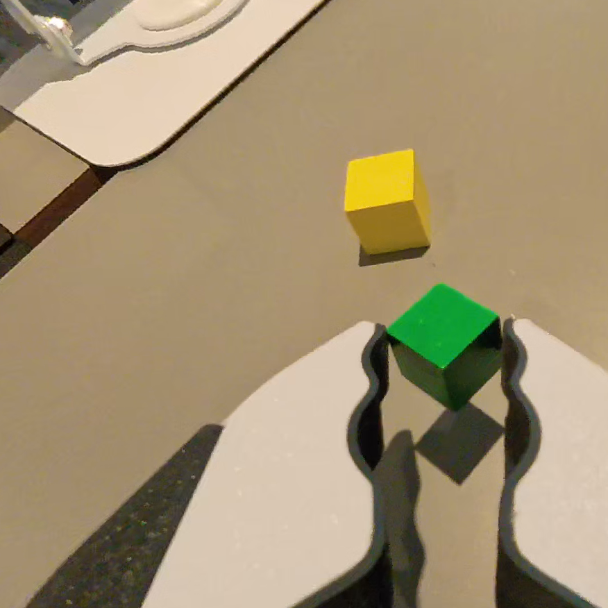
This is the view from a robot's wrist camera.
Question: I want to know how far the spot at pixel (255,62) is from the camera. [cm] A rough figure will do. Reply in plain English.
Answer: Maybe 32 centimeters.

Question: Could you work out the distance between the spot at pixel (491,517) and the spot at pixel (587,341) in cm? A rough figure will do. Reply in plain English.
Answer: About 6 centimeters apart.

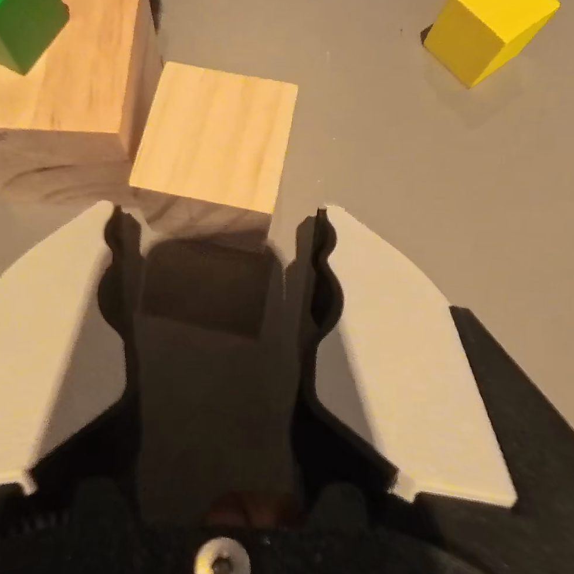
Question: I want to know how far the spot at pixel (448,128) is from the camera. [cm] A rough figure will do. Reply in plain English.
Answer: Maybe 17 centimeters.

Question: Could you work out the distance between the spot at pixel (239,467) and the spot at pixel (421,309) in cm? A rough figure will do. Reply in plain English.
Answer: About 8 centimeters apart.

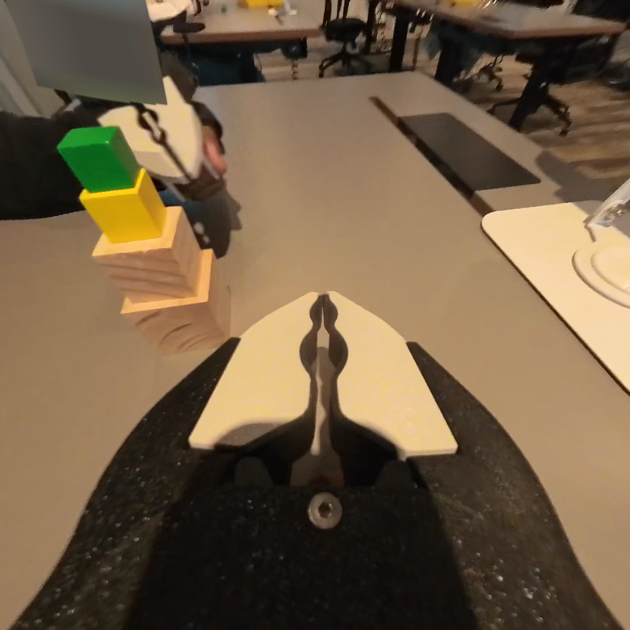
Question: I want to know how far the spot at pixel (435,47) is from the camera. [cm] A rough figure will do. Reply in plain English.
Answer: Maybe 323 centimeters.

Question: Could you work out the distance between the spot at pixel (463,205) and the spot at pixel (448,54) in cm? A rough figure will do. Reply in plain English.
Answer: About 322 centimeters apart.

